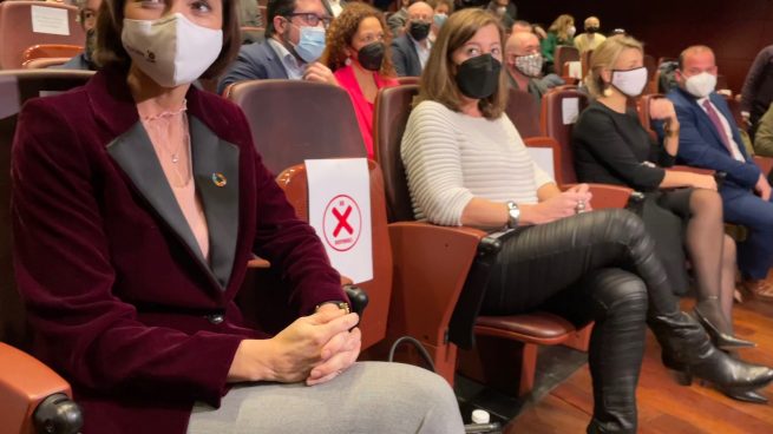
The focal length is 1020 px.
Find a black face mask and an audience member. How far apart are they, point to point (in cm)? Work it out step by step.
Black face mask: pixel (478, 77), depth ≈ 256.2 cm
Audience member: pixel (665, 189), depth ≈ 320.2 cm
Difference across the image ≈ 69.5 cm
Depth difference = 320.2 - 256.2 = 64.0 cm
Total distance = sqrt(difference across the image^2 + depth difference^2) = sqrt(69.5^2 + 64.0^2) = 94.5 cm
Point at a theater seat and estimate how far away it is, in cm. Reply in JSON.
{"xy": [452, 278], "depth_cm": 229.9}
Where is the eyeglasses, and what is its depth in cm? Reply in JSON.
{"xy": [312, 19], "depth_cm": 293.8}
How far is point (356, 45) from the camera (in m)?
3.22
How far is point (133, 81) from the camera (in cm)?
184.1
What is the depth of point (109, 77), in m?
1.81
